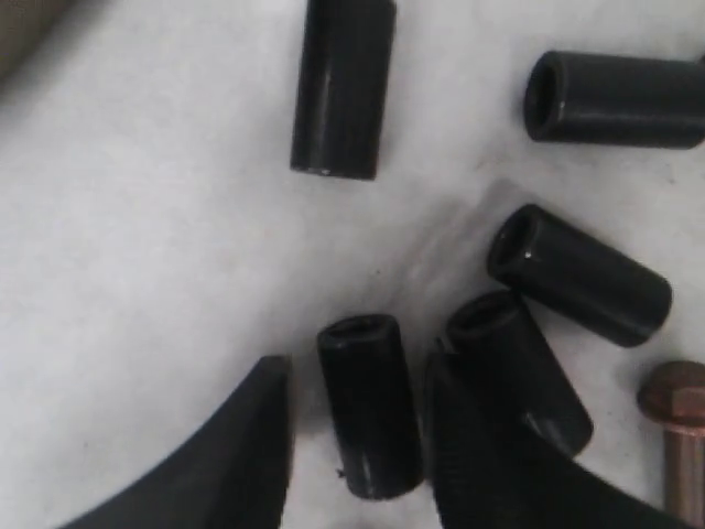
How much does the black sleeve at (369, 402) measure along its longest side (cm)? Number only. 3.8
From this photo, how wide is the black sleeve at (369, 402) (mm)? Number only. 18
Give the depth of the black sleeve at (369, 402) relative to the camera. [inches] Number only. 4.4
